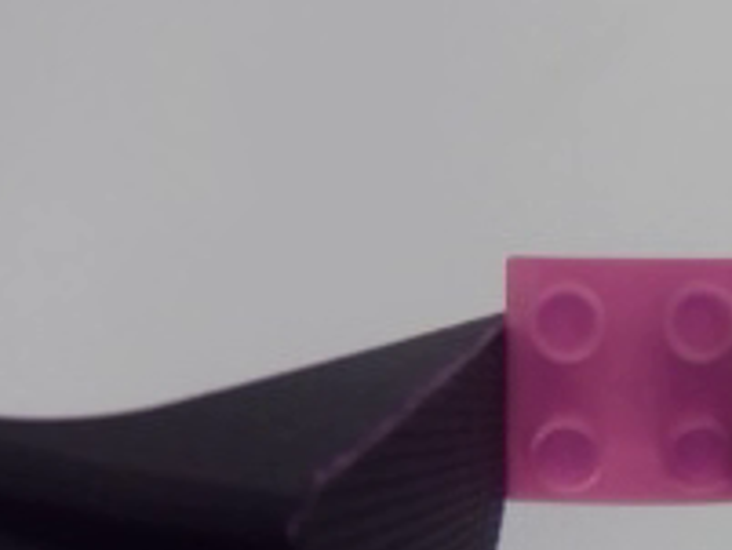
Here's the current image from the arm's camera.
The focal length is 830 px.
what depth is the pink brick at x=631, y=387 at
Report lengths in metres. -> It's about 0.099 metres away.
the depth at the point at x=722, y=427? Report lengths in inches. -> Close to 3.8 inches.
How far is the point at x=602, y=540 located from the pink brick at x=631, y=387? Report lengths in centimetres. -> The distance is about 13.2 centimetres.
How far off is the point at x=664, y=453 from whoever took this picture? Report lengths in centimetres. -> It's roughly 9.8 centimetres from the lens.
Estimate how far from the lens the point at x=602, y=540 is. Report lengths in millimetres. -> The depth is 214 millimetres.
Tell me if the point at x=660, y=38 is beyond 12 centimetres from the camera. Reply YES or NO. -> YES
